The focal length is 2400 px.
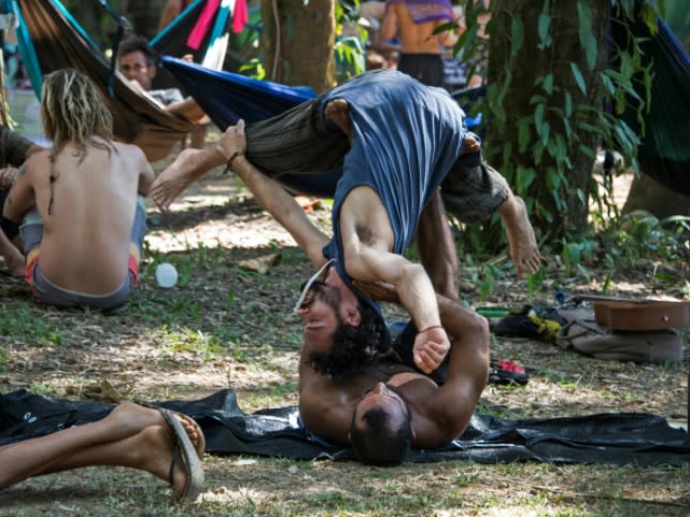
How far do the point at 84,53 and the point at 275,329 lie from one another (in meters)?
3.10

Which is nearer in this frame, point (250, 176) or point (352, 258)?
point (352, 258)

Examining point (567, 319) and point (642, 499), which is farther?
point (567, 319)

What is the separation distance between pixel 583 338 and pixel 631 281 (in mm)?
2761

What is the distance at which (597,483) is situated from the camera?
22.4ft

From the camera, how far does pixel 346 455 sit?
7.23 metres

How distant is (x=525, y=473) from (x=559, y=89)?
246 inches

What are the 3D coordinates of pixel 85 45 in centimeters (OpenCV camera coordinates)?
(-143, -118, 1327)

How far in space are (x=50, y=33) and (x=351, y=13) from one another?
321 centimetres

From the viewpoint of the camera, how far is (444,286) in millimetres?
8763

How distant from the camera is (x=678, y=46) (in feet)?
42.3

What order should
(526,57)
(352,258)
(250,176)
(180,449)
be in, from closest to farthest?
(180,449), (352,258), (250,176), (526,57)

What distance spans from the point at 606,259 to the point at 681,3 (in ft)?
17.9

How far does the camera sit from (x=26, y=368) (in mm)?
9176

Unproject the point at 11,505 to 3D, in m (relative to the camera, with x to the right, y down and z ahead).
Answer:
(-0.84, 0.62, 6.04)

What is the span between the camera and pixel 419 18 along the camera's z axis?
20.6 m

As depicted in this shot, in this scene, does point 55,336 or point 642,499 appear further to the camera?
point 55,336

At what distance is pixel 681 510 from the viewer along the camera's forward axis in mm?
6274

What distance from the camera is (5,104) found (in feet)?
43.0

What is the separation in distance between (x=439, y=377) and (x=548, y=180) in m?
5.38

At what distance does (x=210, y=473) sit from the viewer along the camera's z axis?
22.6 feet

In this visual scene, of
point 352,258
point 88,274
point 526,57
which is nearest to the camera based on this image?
point 352,258

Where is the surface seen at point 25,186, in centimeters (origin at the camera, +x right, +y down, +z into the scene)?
(-144, -33, 1087)
